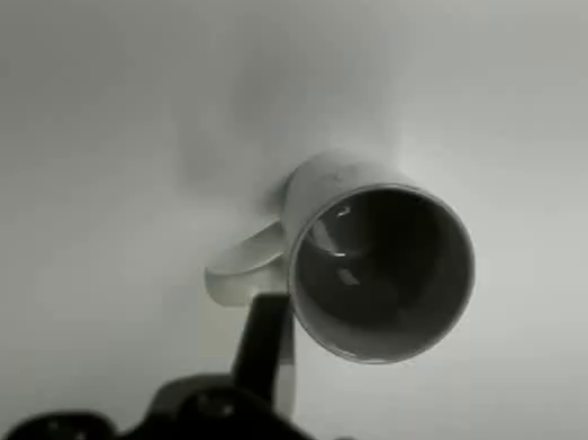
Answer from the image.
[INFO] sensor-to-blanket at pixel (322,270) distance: Not visible
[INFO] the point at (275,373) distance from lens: 0.128 metres
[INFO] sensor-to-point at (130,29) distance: 0.452 metres
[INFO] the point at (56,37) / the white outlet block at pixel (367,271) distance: Not in frame
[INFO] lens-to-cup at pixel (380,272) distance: 0.469 metres
